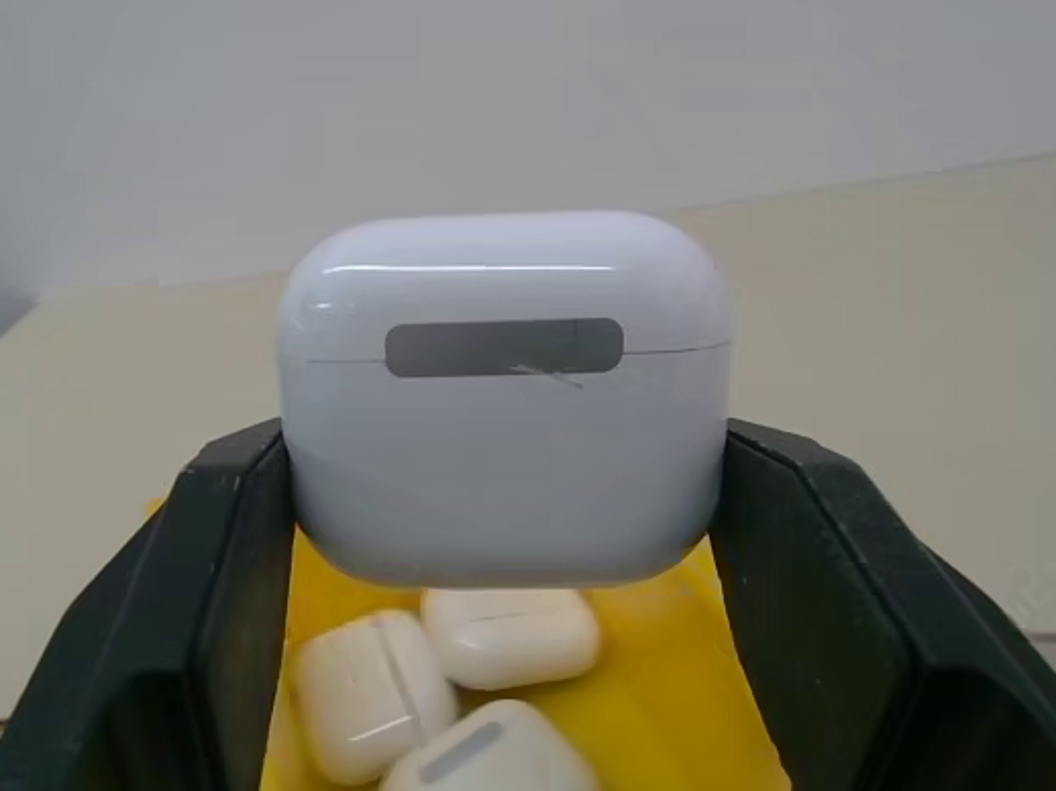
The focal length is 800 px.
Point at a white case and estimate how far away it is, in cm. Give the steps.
Position in the image: (504, 384)
Edge pixels: (282, 399), (724, 399)
Span in pixels = 724 - 282 = 442 px
True span ~ 4.7 cm
Distance = focal length * true span / span in pixels = 800 * 4.7 / 442 = 8.5 cm
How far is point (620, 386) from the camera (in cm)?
8.1
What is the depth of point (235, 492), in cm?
7.8
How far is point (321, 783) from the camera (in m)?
0.217
